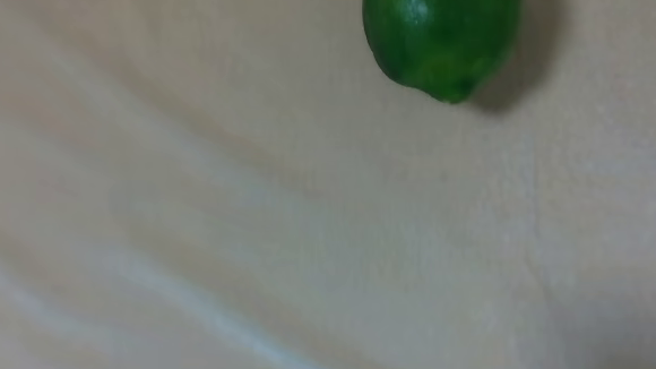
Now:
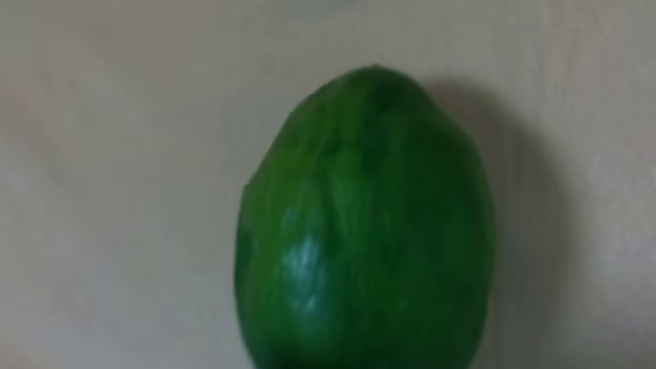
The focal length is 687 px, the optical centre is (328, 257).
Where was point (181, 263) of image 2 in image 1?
[309, 44]
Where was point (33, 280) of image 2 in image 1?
[208, 63]
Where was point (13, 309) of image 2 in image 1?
[194, 84]
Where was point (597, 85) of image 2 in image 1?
out of view
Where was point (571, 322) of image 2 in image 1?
[567, 65]
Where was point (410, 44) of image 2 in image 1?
out of view
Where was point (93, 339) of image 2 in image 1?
[249, 102]
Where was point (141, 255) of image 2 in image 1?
[282, 40]
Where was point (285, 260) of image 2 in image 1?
out of view
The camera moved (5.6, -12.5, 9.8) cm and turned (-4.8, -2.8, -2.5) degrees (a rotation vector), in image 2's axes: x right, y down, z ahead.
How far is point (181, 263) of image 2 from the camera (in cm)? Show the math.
In image 1: (309, 44)
Lens distortion: small
With the camera's turn undone = (309, 44) rotated by (4.8, 2.8, 2.5) degrees = (353, -21)
Parallax in y = -21 - 263 = -284 px
Pixels from centre = -21 - 257 = -278 px
Depth = (focal length * move down - pixels from centre * move ahead) / parallax = (687 * (-12.5) - (-278) * 9.8) / (-284) = (-8587.5 - (-2724.4)) / (-284) = -5863.1 / (-284) = 20.6 cm
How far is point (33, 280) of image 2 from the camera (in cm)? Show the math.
In image 1: (208, 63)
Lens distortion: small
With the camera's turn undone = (208, 63) rotated by (4.8, 2.8, 2.5) degrees = (249, -4)
Parallax in y = -4 - 280 = -284 px
Pixels from centre = -4 - 257 = -261 px
Depth = (focal length * move down - pixels from centre * move ahead) / parallax = (687 * (-12.5) - (-261) * 9.8) / (-284) = (-8587.5 - (-2557.8)) / (-284) = -6029.7 / (-284) = 21.2 cm
